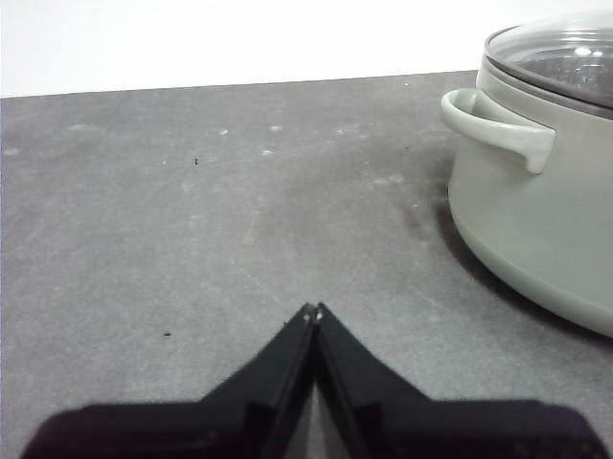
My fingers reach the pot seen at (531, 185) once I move 11.8 cm to the right, 1.1 cm up and 11.5 cm forward.
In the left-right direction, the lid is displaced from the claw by 19.6 cm to the right.
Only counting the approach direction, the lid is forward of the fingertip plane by 25.4 cm.
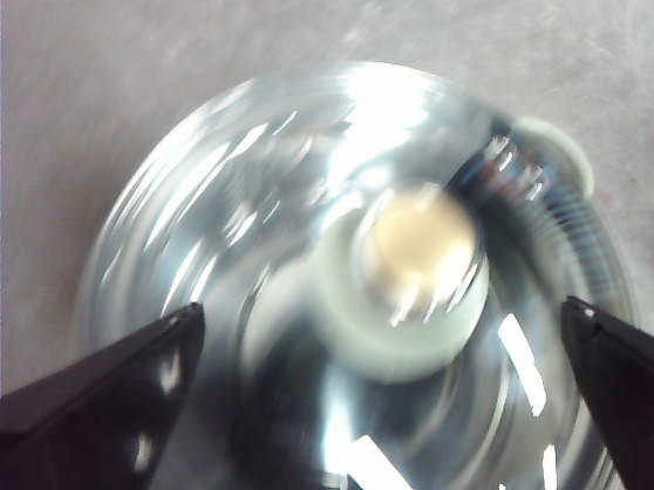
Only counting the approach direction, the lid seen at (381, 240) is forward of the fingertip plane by 5.6 cm.
